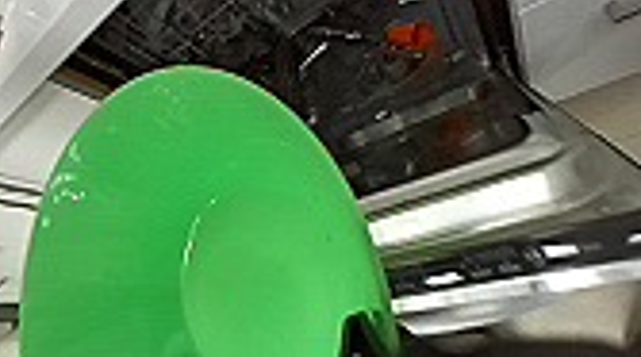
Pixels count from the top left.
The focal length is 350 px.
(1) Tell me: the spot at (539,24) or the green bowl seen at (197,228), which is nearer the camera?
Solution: the green bowl seen at (197,228)
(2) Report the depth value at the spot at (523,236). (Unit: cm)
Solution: roughly 30.1 centimetres
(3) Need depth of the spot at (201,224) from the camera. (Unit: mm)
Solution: roughly 193 millimetres
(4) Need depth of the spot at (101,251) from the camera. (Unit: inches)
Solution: roughly 7.3 inches
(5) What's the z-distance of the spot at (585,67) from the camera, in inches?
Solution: roughly 26.5 inches
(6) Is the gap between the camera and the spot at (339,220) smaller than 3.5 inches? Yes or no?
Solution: no
